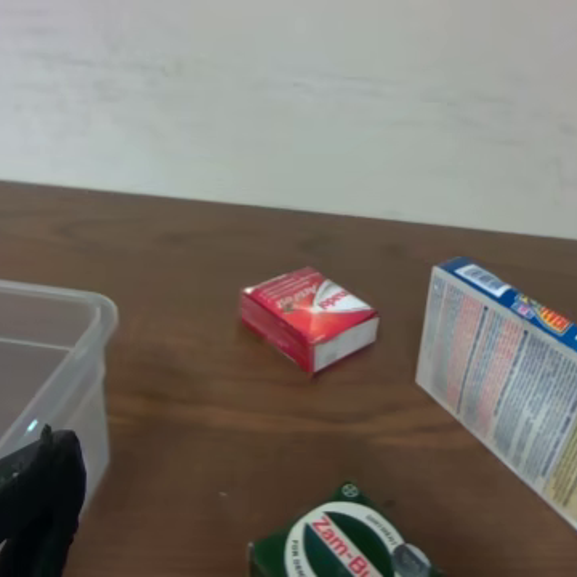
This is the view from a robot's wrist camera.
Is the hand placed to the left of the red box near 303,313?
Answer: No
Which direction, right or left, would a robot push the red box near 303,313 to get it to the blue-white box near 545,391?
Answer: right
